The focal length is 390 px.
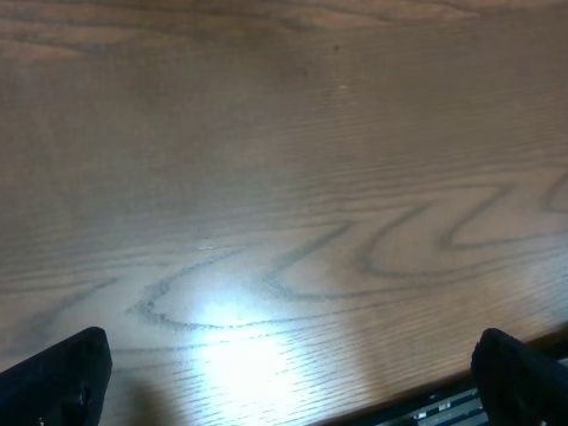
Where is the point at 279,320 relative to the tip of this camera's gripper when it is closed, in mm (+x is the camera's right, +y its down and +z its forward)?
(-4, 69, 274)

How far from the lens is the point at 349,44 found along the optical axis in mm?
357

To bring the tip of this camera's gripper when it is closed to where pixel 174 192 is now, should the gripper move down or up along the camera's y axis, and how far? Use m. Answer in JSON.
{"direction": "up", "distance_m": 0.052}

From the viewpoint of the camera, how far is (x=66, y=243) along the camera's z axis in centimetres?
31.6

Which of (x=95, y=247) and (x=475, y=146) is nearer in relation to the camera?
(x=95, y=247)

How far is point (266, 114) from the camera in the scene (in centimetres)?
34.5

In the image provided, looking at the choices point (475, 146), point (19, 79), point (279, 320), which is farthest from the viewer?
point (475, 146)

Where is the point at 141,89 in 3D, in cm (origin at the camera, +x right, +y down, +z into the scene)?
(-11.8, -10.2, 31.8)

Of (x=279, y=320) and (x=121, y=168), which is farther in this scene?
(x=279, y=320)

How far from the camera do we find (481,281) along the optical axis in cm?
42.4

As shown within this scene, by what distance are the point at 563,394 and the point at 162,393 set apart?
0.352m

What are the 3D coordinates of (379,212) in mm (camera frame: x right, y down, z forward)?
(95, -1, 383)

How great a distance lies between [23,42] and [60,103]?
0.051 meters

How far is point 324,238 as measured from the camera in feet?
1.220

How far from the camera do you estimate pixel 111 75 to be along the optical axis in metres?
0.311

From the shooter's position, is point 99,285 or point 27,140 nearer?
point 27,140

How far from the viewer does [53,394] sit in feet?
0.259

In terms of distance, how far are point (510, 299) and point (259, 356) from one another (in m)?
0.296

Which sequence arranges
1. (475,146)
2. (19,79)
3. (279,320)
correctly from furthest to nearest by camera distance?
(475,146) > (279,320) > (19,79)

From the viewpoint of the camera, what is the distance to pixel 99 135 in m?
0.314

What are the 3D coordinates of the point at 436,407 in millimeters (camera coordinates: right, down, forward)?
(162, 208, 405)

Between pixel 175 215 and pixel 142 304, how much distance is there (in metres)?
0.083

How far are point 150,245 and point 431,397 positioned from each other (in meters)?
0.334

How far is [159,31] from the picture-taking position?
12.45 inches

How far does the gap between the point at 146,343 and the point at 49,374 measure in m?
0.287

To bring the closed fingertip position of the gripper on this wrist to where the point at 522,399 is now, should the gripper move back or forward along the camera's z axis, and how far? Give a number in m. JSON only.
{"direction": "back", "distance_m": 0.018}

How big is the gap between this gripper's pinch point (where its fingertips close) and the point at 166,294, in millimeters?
269
